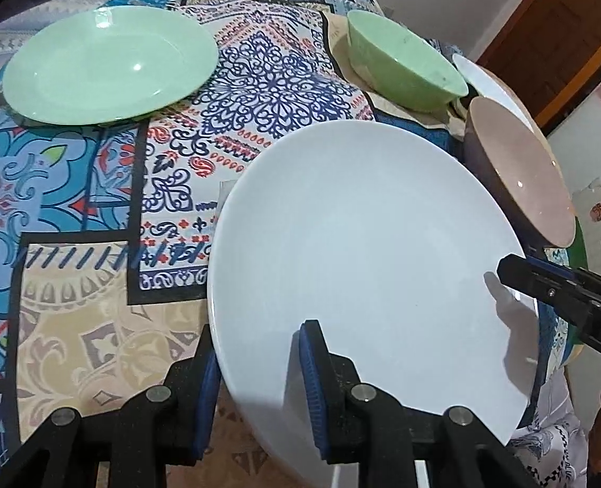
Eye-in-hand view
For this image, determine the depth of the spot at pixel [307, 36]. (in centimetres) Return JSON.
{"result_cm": 26.2}
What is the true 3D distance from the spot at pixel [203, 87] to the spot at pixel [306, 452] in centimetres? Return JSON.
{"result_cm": 22.6}
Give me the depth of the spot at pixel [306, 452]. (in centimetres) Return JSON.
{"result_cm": 9.3}
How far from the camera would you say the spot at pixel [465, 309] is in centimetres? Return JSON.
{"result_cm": 16.4}
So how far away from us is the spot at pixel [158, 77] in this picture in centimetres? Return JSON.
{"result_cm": 19.7}
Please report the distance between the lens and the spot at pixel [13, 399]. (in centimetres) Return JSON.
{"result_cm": 8.5}
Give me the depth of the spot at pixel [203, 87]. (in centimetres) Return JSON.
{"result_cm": 20.5}
